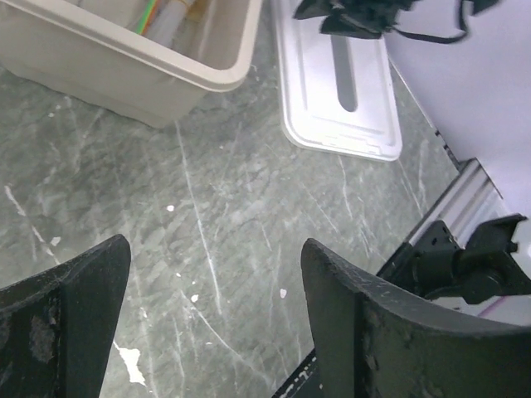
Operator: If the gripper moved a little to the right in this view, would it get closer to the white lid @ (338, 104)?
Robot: Yes.
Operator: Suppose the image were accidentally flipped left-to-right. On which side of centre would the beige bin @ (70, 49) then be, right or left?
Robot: Right.
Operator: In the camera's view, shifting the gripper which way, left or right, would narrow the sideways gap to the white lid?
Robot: Right.
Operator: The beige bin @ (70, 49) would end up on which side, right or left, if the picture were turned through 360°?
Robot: Left.
